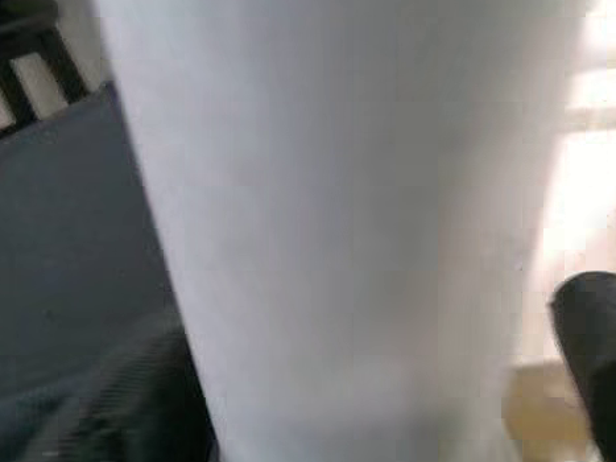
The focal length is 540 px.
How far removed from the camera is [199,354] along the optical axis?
6.3cm

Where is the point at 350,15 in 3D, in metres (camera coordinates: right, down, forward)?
(0.003, -0.016, 0.040)

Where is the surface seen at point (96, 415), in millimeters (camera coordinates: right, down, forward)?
(-25, 22, 65)

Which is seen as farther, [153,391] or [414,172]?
[153,391]

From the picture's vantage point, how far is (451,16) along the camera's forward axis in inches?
1.51

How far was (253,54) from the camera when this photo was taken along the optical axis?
41 mm

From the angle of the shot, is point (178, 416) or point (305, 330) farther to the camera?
point (178, 416)

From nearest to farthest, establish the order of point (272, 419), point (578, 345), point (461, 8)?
point (461, 8) → point (272, 419) → point (578, 345)

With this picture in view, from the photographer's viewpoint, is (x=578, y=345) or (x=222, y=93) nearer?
(x=222, y=93)

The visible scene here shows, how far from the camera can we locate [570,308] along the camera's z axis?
8.8 centimetres

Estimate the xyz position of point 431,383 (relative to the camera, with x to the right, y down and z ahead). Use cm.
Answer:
(1.3, 1.6, 5.5)

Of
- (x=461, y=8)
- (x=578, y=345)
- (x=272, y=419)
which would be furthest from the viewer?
(x=578, y=345)

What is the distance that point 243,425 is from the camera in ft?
0.205

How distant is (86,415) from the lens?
6.4cm

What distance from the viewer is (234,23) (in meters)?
0.040

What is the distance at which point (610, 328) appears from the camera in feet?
0.246

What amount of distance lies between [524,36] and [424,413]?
0.039 meters

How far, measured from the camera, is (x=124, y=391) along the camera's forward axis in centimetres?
6.9

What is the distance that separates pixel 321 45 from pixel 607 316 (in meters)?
0.064

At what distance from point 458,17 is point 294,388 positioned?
39mm

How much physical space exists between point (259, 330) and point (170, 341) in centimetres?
2.8
